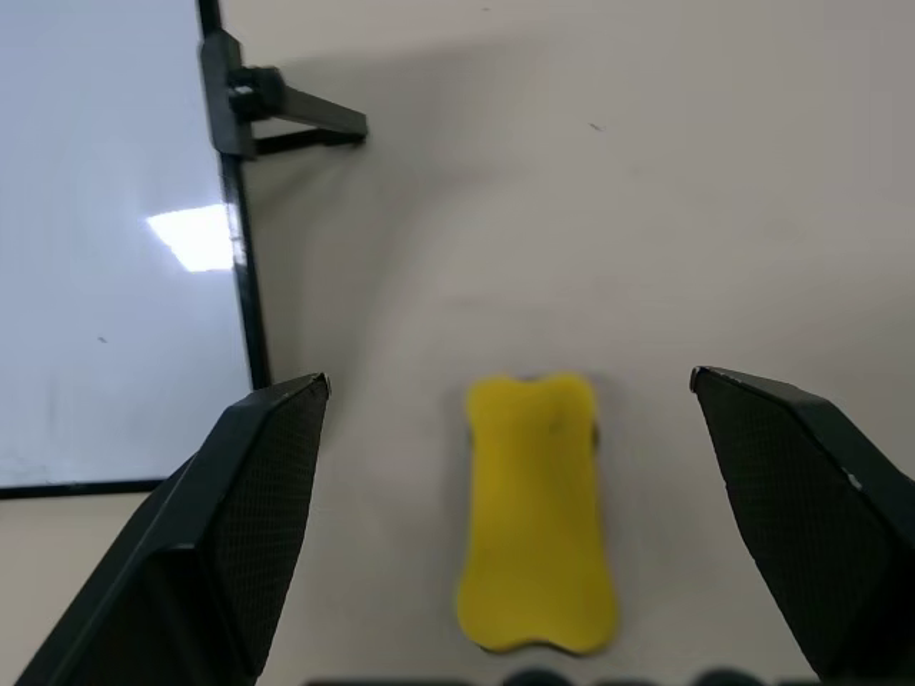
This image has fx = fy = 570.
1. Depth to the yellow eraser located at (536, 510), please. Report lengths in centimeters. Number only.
15.5
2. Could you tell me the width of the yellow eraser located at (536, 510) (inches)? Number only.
1.4
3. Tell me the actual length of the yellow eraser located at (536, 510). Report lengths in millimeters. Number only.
72
